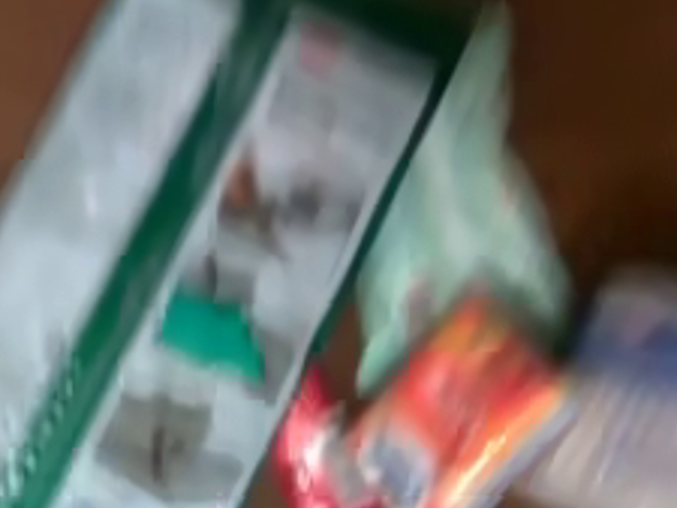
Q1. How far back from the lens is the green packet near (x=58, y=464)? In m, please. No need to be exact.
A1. Around 0.35 m.

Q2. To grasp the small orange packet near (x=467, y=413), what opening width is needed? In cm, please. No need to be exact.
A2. The small orange packet near (x=467, y=413): about 5 cm.

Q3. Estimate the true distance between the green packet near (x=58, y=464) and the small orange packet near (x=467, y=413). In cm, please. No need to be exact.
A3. About 15 cm, straight-line.

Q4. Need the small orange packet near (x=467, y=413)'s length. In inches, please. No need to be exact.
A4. Best guess, 3 in.

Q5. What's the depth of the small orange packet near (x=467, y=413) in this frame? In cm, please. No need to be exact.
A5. Its depth is about 34 cm.

